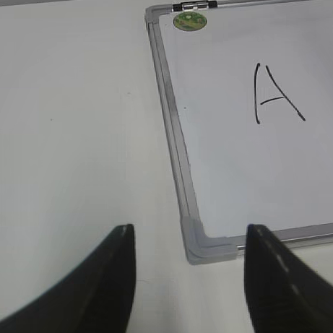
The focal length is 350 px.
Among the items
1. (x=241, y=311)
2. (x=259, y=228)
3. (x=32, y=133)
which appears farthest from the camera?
(x=32, y=133)

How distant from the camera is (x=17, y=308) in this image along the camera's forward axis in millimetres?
339

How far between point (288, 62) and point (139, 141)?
0.26 metres

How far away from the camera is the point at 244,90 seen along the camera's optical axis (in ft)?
1.64

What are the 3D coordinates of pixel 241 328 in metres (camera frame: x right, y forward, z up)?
(0.068, 0.324, -0.146)

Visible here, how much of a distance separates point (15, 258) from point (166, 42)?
38.3cm

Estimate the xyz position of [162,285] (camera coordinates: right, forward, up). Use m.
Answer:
(-0.003, 0.348, -0.115)

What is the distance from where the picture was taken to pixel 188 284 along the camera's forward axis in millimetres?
348

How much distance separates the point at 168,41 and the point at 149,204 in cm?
29.5

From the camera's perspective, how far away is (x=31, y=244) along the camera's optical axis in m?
0.38

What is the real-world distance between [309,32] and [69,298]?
610 millimetres

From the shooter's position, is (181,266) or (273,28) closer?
(181,266)

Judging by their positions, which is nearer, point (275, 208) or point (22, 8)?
point (275, 208)

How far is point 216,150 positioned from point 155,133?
83 mm

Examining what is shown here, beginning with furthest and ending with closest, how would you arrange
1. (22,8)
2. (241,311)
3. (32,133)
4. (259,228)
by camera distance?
(22,8) → (32,133) → (241,311) → (259,228)

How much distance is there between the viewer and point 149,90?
0.51 metres

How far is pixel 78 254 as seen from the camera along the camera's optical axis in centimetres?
36.8

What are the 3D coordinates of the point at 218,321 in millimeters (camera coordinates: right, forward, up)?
(47, 328, -141)

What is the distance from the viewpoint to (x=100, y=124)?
472mm

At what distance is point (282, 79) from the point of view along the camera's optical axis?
20.03 inches

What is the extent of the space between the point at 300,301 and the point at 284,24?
1.977 ft

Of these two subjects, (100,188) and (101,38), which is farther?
(101,38)

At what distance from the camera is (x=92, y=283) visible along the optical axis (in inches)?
3.28
